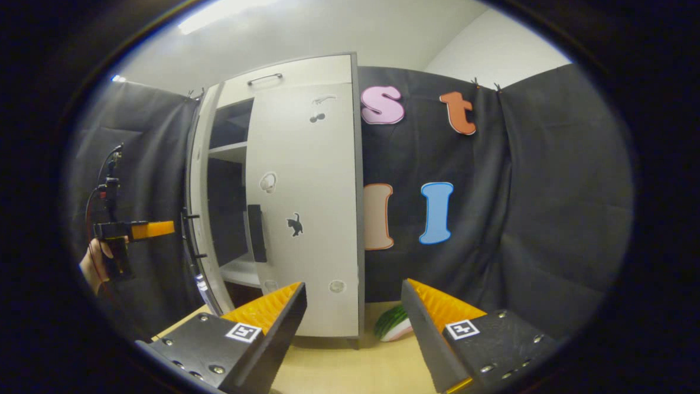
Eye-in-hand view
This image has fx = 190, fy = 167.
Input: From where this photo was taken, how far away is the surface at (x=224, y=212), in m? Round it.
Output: 0.59m
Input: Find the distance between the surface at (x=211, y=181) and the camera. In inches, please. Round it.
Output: 20in
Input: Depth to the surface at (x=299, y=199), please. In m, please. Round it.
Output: 0.42m
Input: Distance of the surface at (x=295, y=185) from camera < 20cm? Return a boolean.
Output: false
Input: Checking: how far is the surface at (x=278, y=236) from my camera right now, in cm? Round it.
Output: 43cm
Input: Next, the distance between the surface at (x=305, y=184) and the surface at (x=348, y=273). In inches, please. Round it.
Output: 10in
